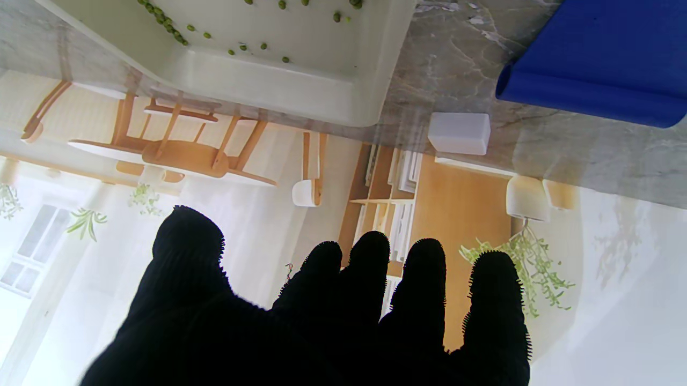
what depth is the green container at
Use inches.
It's 11.5 inches away.
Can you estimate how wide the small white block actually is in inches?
My estimate is 2.5 inches.
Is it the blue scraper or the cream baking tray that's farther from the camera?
The cream baking tray is the more distant one.
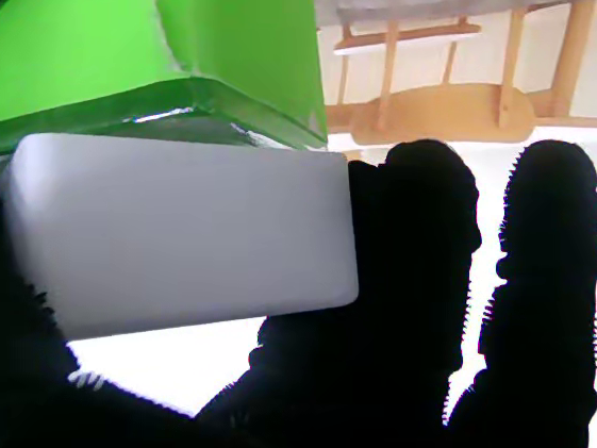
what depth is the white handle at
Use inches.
It's 3.2 inches away.
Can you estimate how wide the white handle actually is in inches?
My estimate is 1.0 inches.
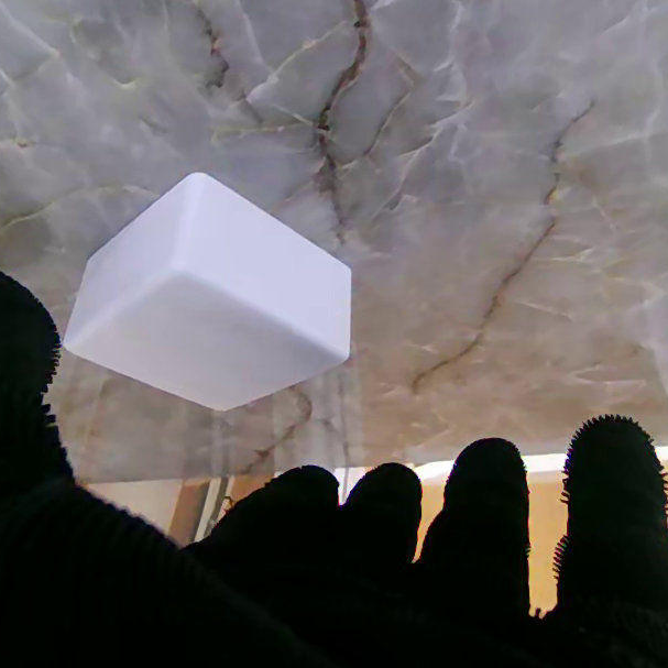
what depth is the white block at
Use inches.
It's 5.6 inches away.
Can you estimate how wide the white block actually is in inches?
My estimate is 3.0 inches.
